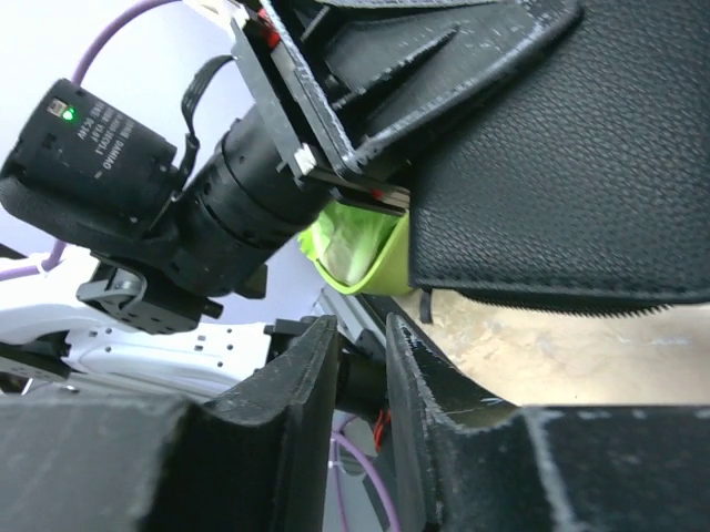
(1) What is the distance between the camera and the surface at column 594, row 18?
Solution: Approx. 0.126 m.
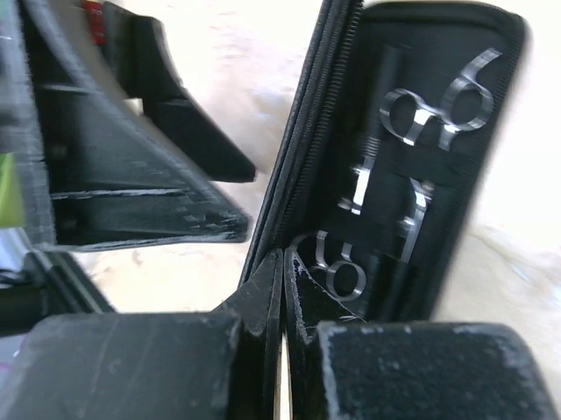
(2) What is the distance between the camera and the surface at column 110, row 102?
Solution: Approx. 0.120 m.
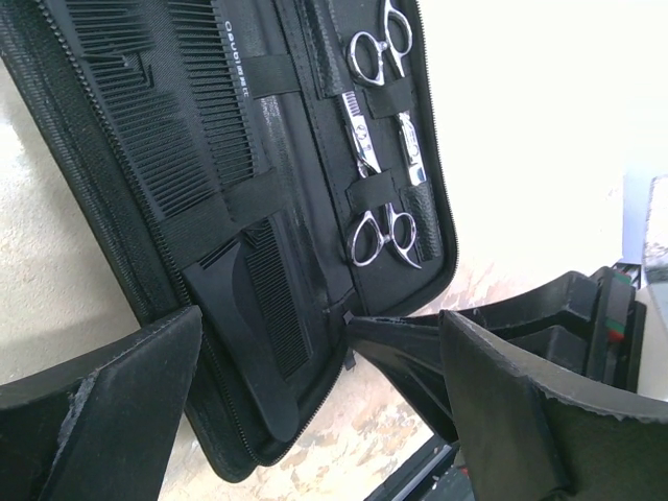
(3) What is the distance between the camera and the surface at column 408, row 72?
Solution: Approx. 0.249 m.
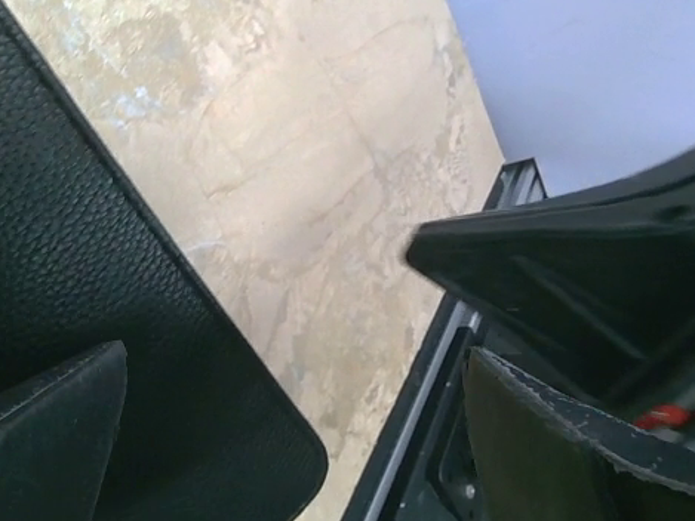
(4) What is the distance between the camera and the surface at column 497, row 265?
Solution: Approx. 0.187 m.
